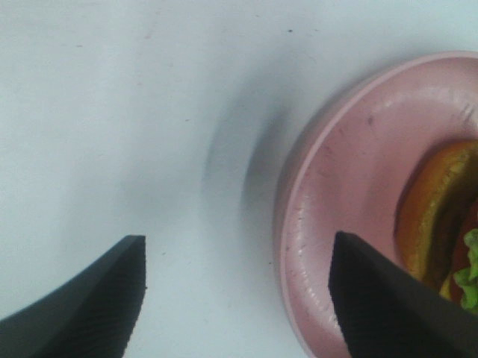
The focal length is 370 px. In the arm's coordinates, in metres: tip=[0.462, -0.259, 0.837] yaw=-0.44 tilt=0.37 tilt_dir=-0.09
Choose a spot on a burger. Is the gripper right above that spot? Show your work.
Burger: at (437, 212)
Going straight down, the gripper lands at: (183, 191)
Gap right in the picture ~ 0.129 m
Gap up in the picture ~ -0.013 m
Picture right, in the arm's axes = (cos(yaw), sin(yaw)) = (cos(-0.44), sin(-0.44)) = (0.905, -0.426)
Picture up, in the arm's axes = (-sin(yaw), cos(yaw)) = (0.426, 0.905)
Move = gap right * picture right + gap up * picture up = 0.129 * (0.905, -0.426) + (-0.013) * (0.426, 0.905) = (0.111, -0.067) m
Goal = tip + move = (0.462, -0.259) + (0.111, -0.067) = (0.573, -0.326) m
Distance to move = sqrt(0.111**2 + (-0.067)**2) = 0.130 m
Lined up (within 0.02 m)? 0.130 >= 0.02, so no
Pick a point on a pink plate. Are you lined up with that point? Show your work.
Pink plate: at (354, 160)
Going straight down, the gripper lands at: (183, 191)
Gap right in the picture ~ 0.098 m
Gap up in the picture ~ 0.011 m
Picture right, in the arm's axes = (cos(yaw), sin(yaw)) = (cos(-0.44), sin(-0.44)) = (0.905, -0.426)
Picture up, in the arm's axes = (-sin(yaw), cos(yaw)) = (0.426, 0.905)
Move = gap right * picture right + gap up * picture up = 0.098 * (0.905, -0.426) + 0.011 * (0.426, 0.905) = (0.093, -0.032) m
Goal = tip + move = (0.462, -0.259) + (0.093, -0.032) = (0.555, -0.291) m
Distance to move = sqrt(0.093**2 + (-0.032)**2) = 0.098 m
Lined up (within 0.02 m)? 0.098 >= 0.02, so no
